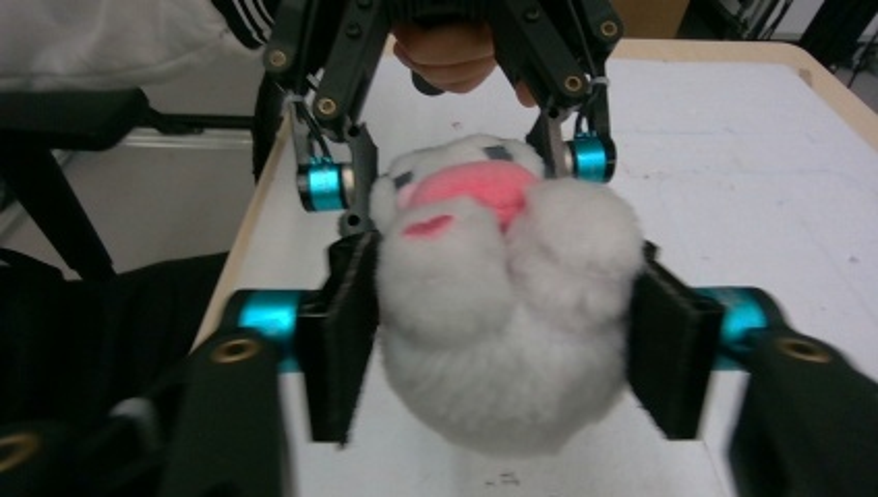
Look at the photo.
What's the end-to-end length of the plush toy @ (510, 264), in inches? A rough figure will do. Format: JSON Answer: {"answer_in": 3}
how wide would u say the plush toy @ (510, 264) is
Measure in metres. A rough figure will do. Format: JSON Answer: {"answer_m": 0.05}
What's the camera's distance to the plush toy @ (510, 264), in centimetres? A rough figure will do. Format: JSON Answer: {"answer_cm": 10}
